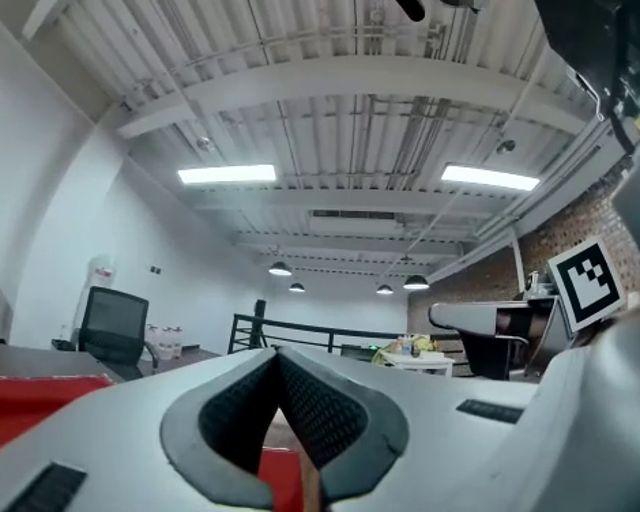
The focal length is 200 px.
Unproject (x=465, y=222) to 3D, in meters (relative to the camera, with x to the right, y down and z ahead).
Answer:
(2.654, -0.562, 3.456)

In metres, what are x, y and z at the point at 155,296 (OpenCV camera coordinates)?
(-2.484, 0.670, 2.541)

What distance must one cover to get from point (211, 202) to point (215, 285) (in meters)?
1.939

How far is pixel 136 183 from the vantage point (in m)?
1.987

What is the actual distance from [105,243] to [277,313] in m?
4.314

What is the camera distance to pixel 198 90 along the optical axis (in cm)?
132.1

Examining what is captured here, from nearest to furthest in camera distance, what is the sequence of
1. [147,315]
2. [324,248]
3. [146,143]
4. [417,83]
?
[417,83]
[146,143]
[147,315]
[324,248]

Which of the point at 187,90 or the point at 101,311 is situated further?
the point at 187,90

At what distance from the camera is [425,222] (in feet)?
11.337

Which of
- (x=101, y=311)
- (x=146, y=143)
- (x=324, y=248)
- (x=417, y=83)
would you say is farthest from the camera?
(x=324, y=248)

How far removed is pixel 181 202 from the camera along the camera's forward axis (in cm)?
287.2

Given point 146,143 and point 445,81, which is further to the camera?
point 146,143

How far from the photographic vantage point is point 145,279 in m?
2.327

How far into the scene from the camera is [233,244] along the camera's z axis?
4.734 m

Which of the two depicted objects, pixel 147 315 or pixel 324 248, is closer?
pixel 147 315

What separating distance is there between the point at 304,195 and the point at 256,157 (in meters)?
0.921

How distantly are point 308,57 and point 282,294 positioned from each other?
5024mm

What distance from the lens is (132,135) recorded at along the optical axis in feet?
4.903

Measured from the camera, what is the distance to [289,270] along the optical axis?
4.318m

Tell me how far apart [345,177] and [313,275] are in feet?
10.716

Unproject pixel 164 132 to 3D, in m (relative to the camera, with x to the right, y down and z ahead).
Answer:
(-1.925, -1.575, 1.878)

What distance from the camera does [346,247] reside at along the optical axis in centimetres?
450.9

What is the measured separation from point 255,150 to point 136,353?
8.052 feet
